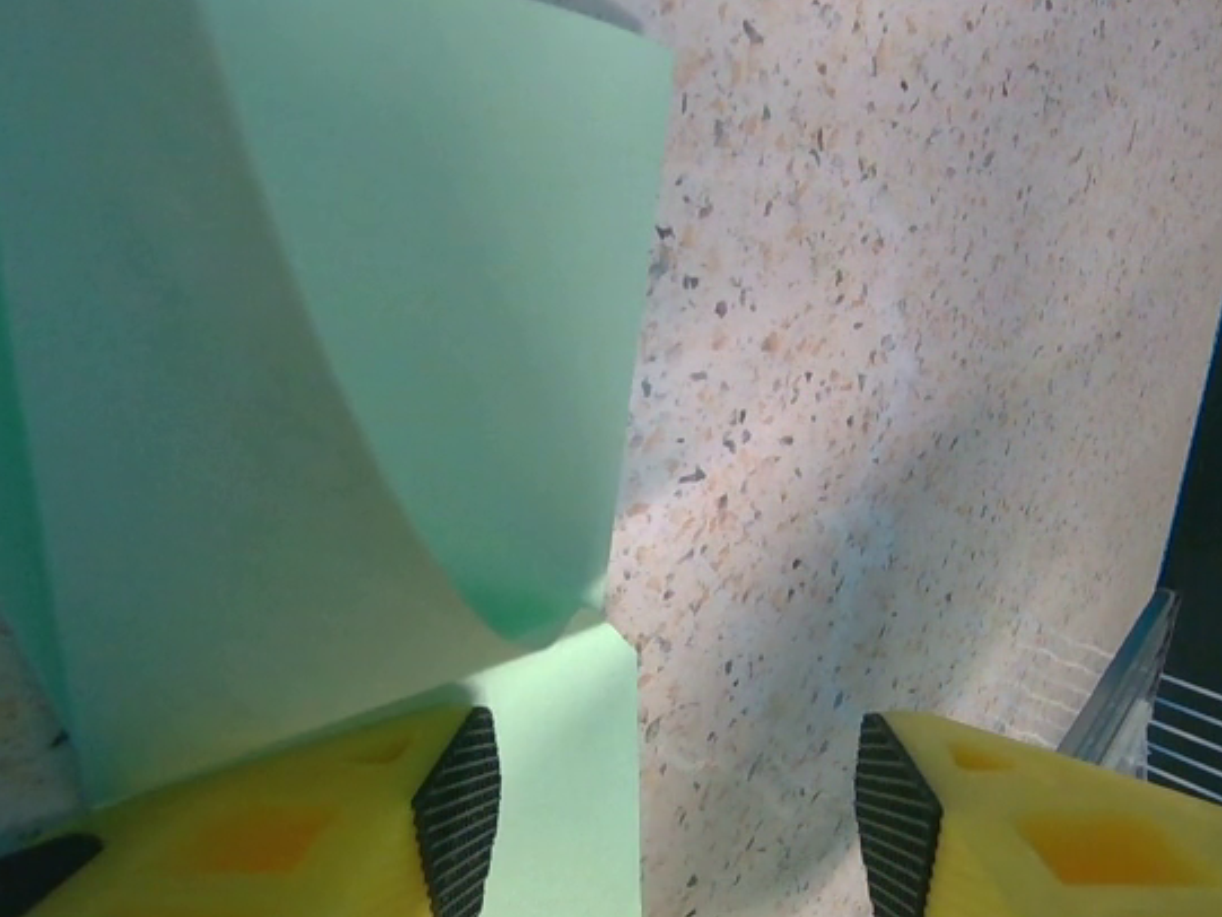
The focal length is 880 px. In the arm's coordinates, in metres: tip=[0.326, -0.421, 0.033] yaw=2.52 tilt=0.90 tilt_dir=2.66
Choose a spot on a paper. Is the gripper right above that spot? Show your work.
Paper: at (351, 337)
Where the gripper would land: (549, 676)
Offset right in the picture ≈ -0.020 m
Offset up in the picture ≈ 0.046 m
Picture right, in the arm's axes = (cos(yaw), sin(yaw)) = (cos(2.52), sin(2.52)) = (-0.813, 0.582)
Picture up, in the arm's axes = (-sin(yaw), cos(yaw)) = (-0.582, -0.813)
Move = offset right · picture right + offset up · picture up = -0.020 · (-0.813, 0.582) + 0.046 · (-0.582, -0.813) = (-0.011, -0.049) m
Goal = tip + move = (0.326, -0.421) + (-0.011, -0.049) = (0.315, -0.470) m
Distance to move = √((-0.011)² + (-0.049)²) = 0.050 m
Lined up (within 0.02 m)? 0.050 ≥ 0.02, so no
